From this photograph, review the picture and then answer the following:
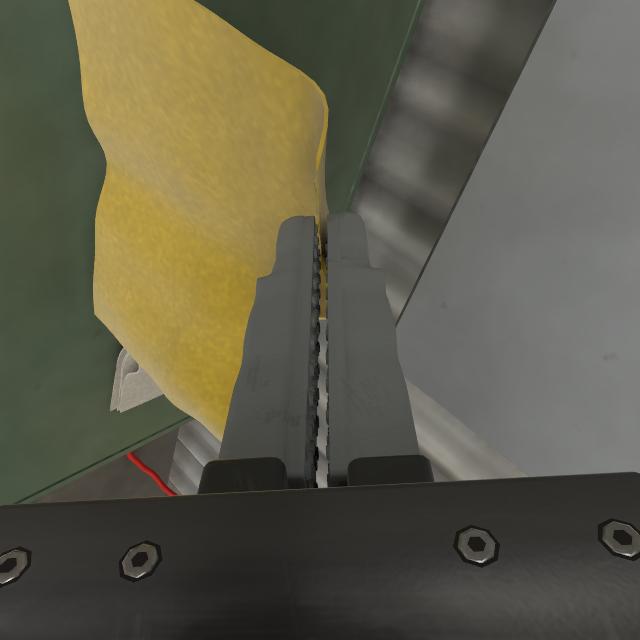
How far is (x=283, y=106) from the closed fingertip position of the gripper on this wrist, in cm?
4.6

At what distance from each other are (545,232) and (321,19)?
0.23m

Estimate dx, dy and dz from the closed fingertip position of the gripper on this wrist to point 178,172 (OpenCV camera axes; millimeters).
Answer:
(-68, -44, 80)

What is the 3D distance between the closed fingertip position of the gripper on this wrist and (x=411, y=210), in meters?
0.42

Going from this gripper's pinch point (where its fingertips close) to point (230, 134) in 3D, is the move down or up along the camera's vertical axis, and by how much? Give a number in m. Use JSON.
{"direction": "up", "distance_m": 0.047}

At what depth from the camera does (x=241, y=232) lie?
255 millimetres

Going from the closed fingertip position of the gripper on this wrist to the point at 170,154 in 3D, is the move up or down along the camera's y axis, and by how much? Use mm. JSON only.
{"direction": "up", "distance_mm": 50}

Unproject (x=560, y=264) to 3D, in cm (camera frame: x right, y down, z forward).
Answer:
(15.3, -3.5, 32.9)

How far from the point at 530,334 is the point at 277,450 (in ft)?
1.02

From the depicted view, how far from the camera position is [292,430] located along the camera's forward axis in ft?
0.28

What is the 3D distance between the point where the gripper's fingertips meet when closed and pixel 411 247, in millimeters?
410

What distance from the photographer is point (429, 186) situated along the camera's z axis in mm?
528

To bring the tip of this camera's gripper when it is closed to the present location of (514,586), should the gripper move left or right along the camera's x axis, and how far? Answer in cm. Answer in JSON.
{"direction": "right", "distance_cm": 1.8}

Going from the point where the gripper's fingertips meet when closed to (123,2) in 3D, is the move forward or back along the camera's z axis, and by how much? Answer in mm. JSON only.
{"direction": "forward", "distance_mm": 22}

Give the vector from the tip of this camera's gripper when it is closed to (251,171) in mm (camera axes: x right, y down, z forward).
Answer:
(-29, -35, 46)

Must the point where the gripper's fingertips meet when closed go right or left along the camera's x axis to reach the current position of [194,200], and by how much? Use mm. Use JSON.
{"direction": "left", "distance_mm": 64}

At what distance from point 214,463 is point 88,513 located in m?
0.02

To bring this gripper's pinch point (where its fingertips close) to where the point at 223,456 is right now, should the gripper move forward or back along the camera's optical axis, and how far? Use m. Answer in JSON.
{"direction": "back", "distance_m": 0.083}

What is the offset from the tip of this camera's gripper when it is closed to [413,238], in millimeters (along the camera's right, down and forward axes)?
(99, -61, 391)

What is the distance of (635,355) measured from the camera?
316 mm
